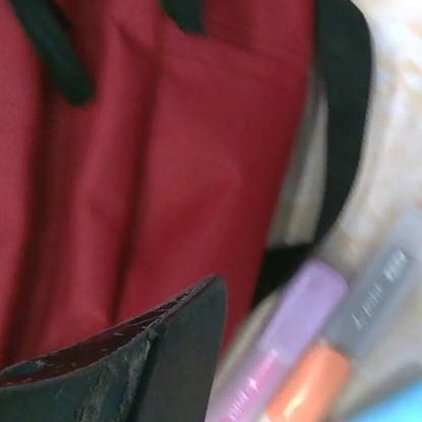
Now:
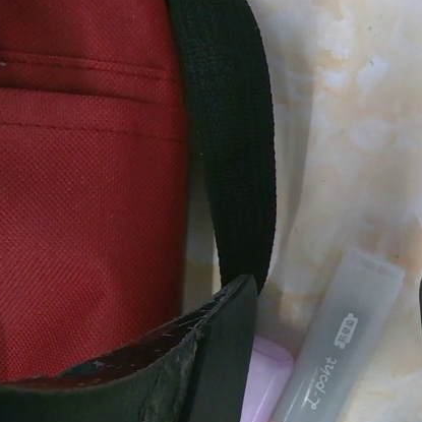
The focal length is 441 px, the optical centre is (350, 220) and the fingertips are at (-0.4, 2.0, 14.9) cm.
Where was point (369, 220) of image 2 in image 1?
out of view
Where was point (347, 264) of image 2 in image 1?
[401, 220]
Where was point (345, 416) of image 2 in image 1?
[379, 349]
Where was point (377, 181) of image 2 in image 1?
out of view
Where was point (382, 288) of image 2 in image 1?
out of view
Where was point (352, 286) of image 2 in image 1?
[404, 233]
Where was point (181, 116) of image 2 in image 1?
[306, 80]
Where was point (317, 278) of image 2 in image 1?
[376, 227]
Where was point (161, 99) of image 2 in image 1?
[295, 65]
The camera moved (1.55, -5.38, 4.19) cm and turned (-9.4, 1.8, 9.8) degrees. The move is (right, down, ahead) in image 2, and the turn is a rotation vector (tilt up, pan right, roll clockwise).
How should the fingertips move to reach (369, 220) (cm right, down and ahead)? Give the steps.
Match in image 1: out of view, so can't triangulate
Estimated depth ≈ 16.4 cm
Right of the camera = (x - centre x) * depth / focal length = (369 - 350) * 16.4 / 441 = 0.7 cm
Down from the camera = (y - centre y) * depth / focal length = (220 - 220) * 16.4 / 441 = 0.0 cm
Offset = (right, down, depth) - fingertips = (0.7, 0.0, 16.4) - (-0.4, 2.0, 14.9) = (1.1, -2.0, 1.5) cm
Between the fingers? no
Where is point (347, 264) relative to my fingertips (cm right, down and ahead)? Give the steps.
Match in image 1: (401, 220)
Lens distortion: small
Corrected for the turn = (401, 220) rotated by (9.4, -1.8, -9.8) degrees = (381, 140)
Disparity in y = 140 - 264 = -124 px
Pixels from centre = 140 - 220 = -80 px
Depth = (focal length * move down - pixels from centre * move ahead) / disparity = (441 * (-5.38) - (-80) * 4.19) / (-124) = (-2372.58 - (-335.2)) / (-124) = -2037.38 / (-124) = 16.4 cm
Right of the camera = (x - centre x) * depth / focal length = (347 - 350) * 16.4 / 441 = -0.1 cm
Down from the camera = (y - centre y) * depth / focal length = (264 - 220) * 16.4 / 441 = 1.6 cm
Offset = (right, down, depth) - fingertips = (-0.1, 1.6, 16.4) - (-0.4, 2.0, 14.9) = (0.3, -0.4, 1.5) cm
Between the fingers? maybe
